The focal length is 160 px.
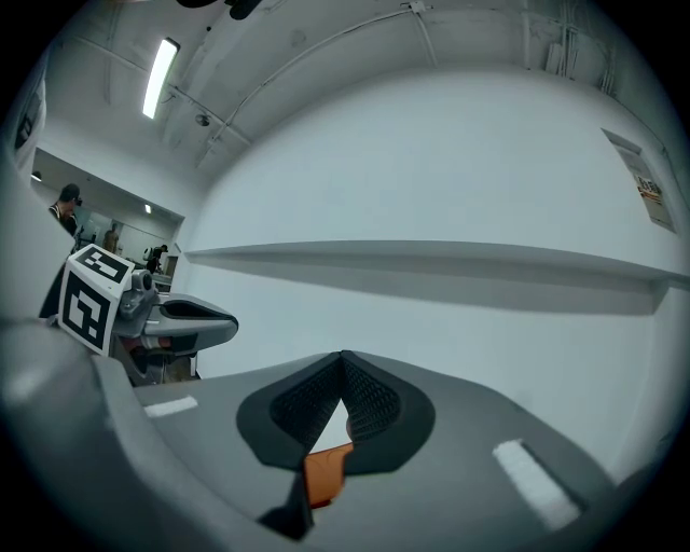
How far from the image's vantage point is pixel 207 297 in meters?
1.420

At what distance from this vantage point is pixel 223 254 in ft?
4.626

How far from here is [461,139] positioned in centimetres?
40.5

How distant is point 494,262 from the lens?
43.2 centimetres

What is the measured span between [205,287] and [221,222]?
32.17 inches

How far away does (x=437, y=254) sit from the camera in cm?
50.3

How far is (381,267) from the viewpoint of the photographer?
626 millimetres

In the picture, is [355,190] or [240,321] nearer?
[355,190]

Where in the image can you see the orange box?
(326,474)

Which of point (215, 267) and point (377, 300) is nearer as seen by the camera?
point (377, 300)

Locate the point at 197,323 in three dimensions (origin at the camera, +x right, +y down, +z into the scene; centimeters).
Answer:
(-15.1, 5.1, 12.9)

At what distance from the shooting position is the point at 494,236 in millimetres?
321

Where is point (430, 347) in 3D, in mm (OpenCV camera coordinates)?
(285, 247, 479)

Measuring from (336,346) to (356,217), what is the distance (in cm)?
50.9

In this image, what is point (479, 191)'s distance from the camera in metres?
0.357

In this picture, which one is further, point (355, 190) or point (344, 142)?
point (344, 142)

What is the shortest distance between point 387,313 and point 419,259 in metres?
0.229

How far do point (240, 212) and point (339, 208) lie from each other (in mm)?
909
